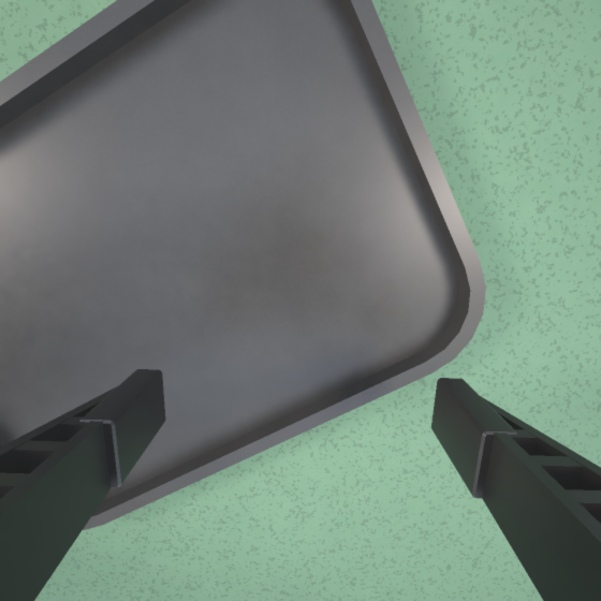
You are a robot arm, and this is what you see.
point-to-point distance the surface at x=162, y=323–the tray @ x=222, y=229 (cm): 4.6
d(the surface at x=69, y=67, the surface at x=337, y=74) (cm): 8.8
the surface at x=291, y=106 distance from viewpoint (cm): 11.8
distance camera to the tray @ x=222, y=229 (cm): 12.9
